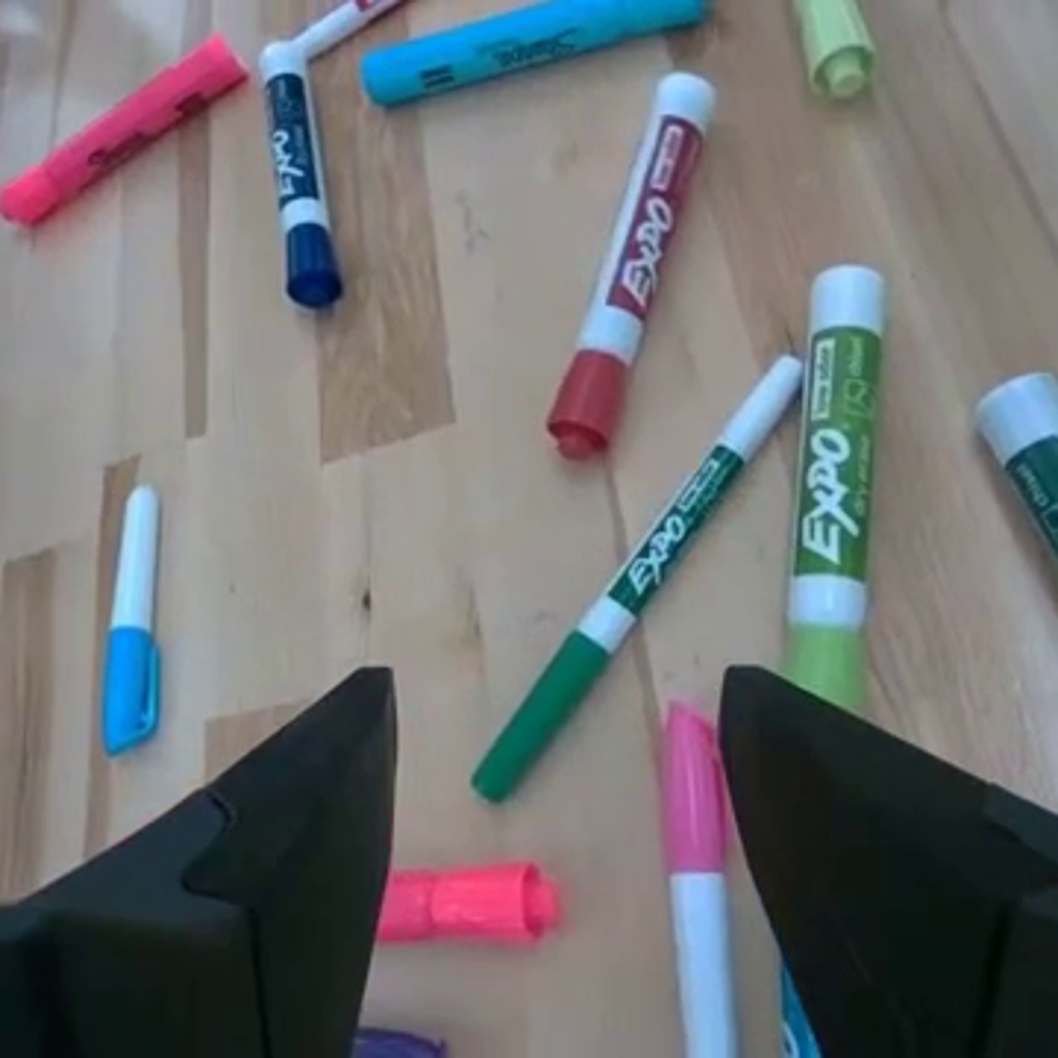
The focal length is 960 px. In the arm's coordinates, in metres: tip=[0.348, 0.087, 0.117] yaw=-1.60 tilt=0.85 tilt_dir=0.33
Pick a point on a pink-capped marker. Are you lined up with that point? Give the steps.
Pink-capped marker: at (689, 777)
Going straight down, the gripper lands at: (720, 830)
Error right in the picture ≈ -0.004 m
Error up in the picture ≈ 0.011 m
Picture right, in the arm's axes = (cos(yaw), sin(yaw)) = (cos(-1.60), sin(-1.60)) = (-0.029, -1.000)
Picture up, in the arm's axes = (-sin(yaw), cos(yaw)) = (1.000, -0.029)
Move = error right × picture right + error up × picture up = -0.004 × (-0.029, -1.000) + 0.011 × (1.000, -0.029) = (0.011, 0.004) m
New position = tip + move = (0.348, 0.087) + (0.011, 0.004) = (0.359, 0.091) m
Distance to move = √(0.011² + 0.004²) = 0.012 m
Lined up (within 0.02 m)? 0.012 < 0.02, so yes
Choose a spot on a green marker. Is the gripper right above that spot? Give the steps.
Green marker: at (603, 627)
Going straight down, the gripper lands at: (720, 830)
Error right in the picture ≈ -0.021 m
Error up in the picture ≈ 0.048 m
Picture right, in the arm's axes = (cos(yaw), sin(yaw)) = (cos(-1.60), sin(-1.60)) = (-0.029, -1.000)
Picture up, in the arm's axes = (-sin(yaw), cos(yaw)) = (1.000, -0.029)
Move = error right × picture right + error up × picture up = -0.021 × (-0.029, -1.000) + 0.048 × (1.000, -0.029) = (0.049, 0.020) m
New position = tip + move = (0.348, 0.087) + (0.049, 0.020) = (0.397, 0.107) m
Distance to move = √(0.049² + 0.020²) = 0.053 m
Lined up (within 0.02 m)? 0.053 ≥ 0.02, so no
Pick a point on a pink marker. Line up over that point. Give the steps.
Pink marker: at (207, 72)
Going straight down, the gripper lands at: (720, 830)
Error right in the picture ≈ -0.166 m
Error up in the picture ≈ 0.293 m
Picture right, in the arm's axes = (cos(yaw), sin(yaw)) = (cos(-1.60), sin(-1.60)) = (-0.029, -1.000)
Picture up, in the arm's axes = (-sin(yaw), cos(yaw)) = (1.000, -0.029)
Move = error right × picture right + error up × picture up = -0.166 × (-0.029, -1.000) + 0.293 × (1.000, -0.029) = (0.298, 0.158) m
New position = tip + move = (0.348, 0.087) + (0.298, 0.158) = (0.646, 0.245) m
Distance to move = √(0.298² + 0.158²) = 0.337 m
Lined up before moving (within 0.02 m)? 0.337 ≥ 0.02, so no
